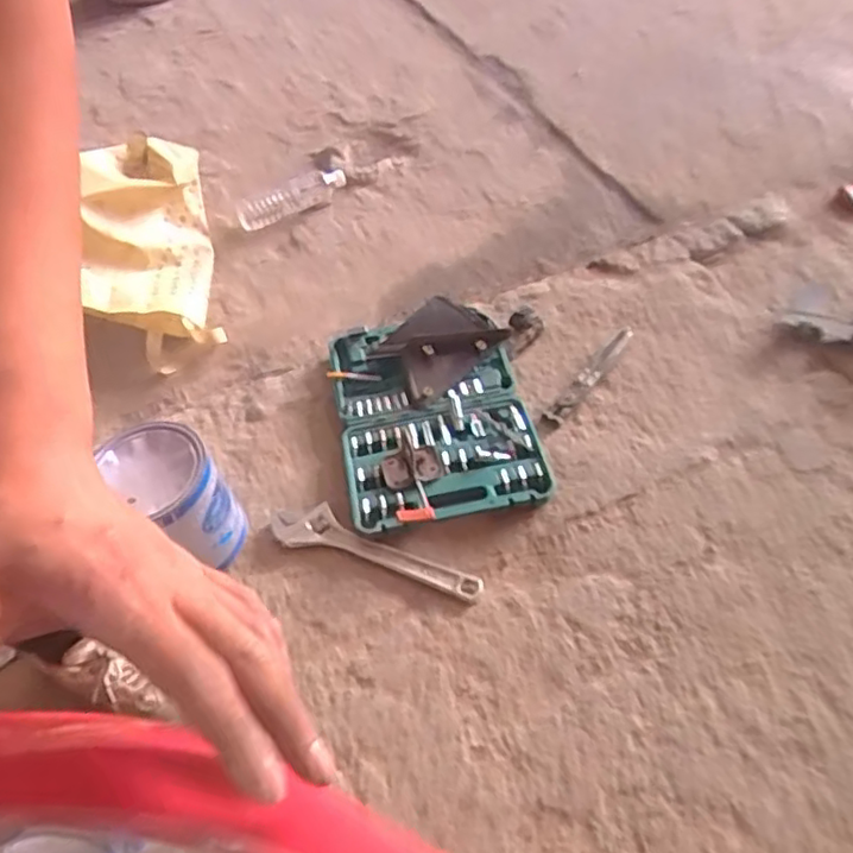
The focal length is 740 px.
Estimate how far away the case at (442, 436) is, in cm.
109.7
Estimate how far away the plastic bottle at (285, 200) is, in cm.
149.1
